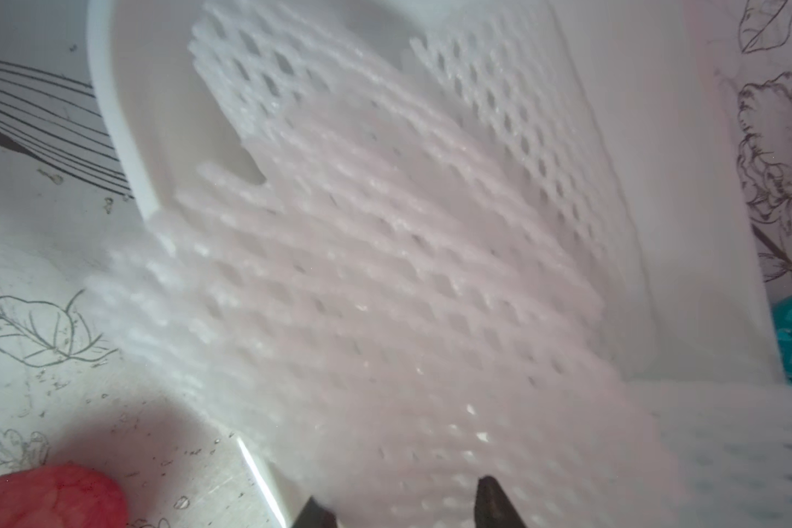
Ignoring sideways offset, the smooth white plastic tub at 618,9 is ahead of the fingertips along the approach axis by 8.6 centimeters.
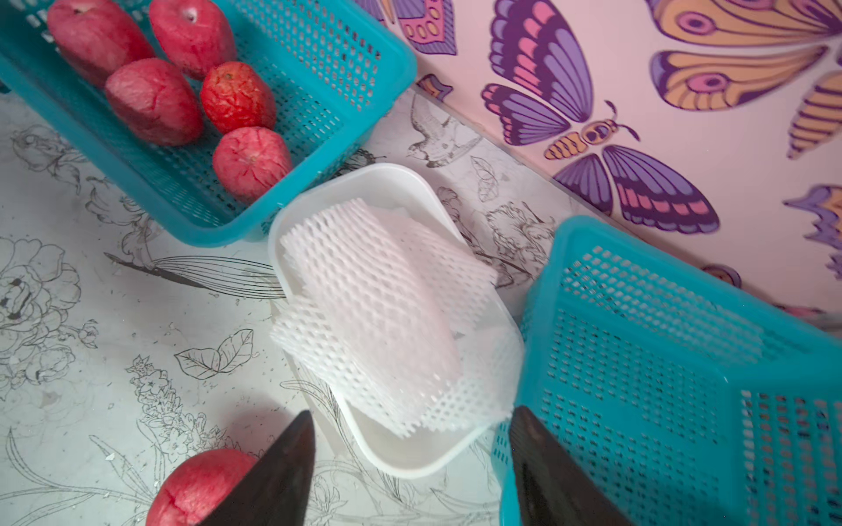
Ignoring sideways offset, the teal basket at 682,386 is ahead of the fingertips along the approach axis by 19.7 centimeters.
